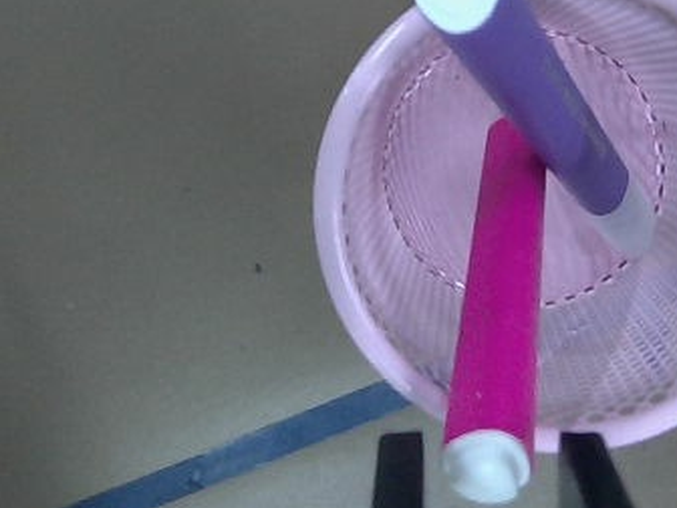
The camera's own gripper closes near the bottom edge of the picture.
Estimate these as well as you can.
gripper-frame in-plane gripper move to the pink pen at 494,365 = 0.001 meters to the right; 0.022 meters up.
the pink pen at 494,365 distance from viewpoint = 0.161 meters.
